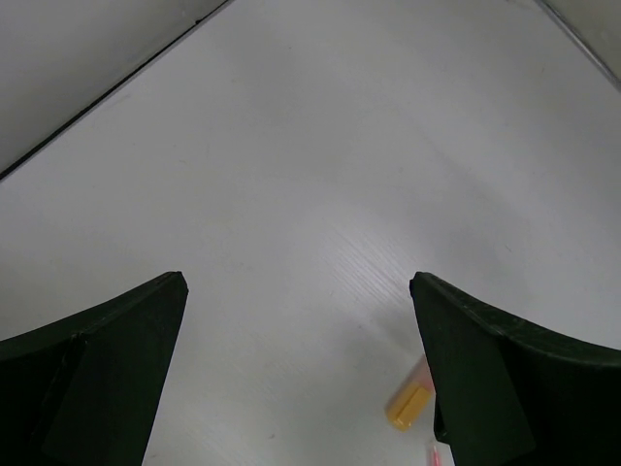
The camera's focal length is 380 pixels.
distance pixel column 224, row 71 and pixel column 408, row 281
Use cm.
28.2 cm
Could you tell me how far apart pixel column 405, row 103 and pixel column 258, row 17 really are, in cm?
18.0 cm
What's the z-distance of pixel column 258, row 17 from the camera, in cm?
39.5 cm
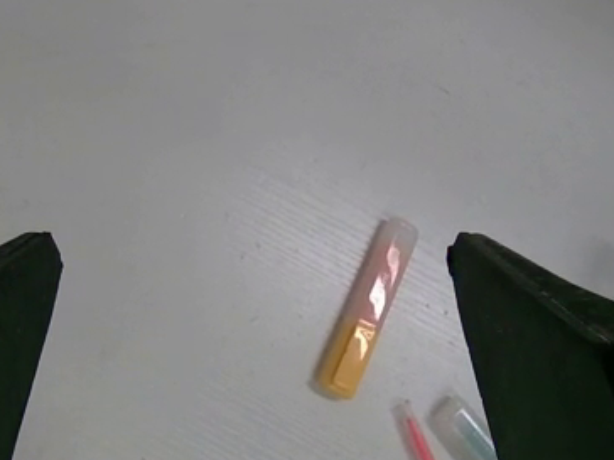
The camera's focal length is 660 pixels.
distance pixel column 221, row 108 and pixel column 513, row 191
Use cm.
21.3 cm
Could you tell me how far apart pixel column 385, row 19 and pixel column 429, row 379 really are, in cm?
24.8 cm
What's the z-distance of pixel column 559, row 226 from the camera, in cm?
47.7 cm
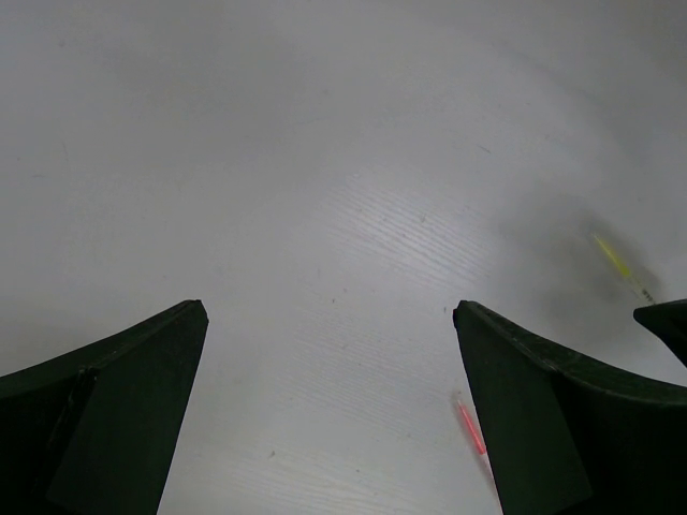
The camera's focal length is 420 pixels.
distance pixel column 244, row 451 and pixel column 378, row 459
Use cm.
10.8 cm
Could you tell me how far apart pixel column 214, row 471 and pixel column 414, row 136 really are, in cm?
31.2 cm
What's the z-distance of pixel column 617, row 438 from the camera, in cm?
6.3 cm
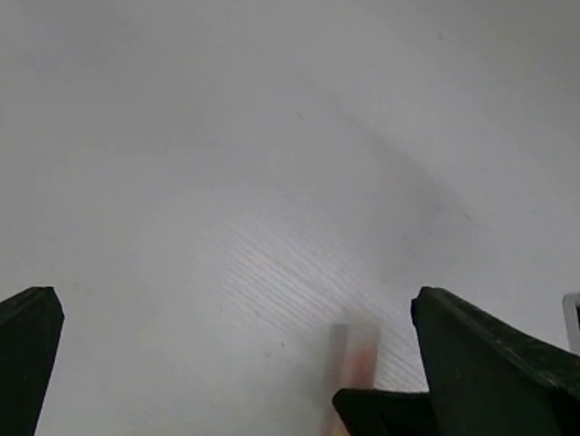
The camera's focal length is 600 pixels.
distance pixel column 306, row 188 and pixel column 262, row 171
Use cm.
3.4 cm
Could you tell me how far apart pixel column 75, row 224 and pixel column 347, row 279 really are, in cm?
18.6 cm
What's the z-distance of pixel column 47, row 29 from the camera, in cm?
38.2 cm
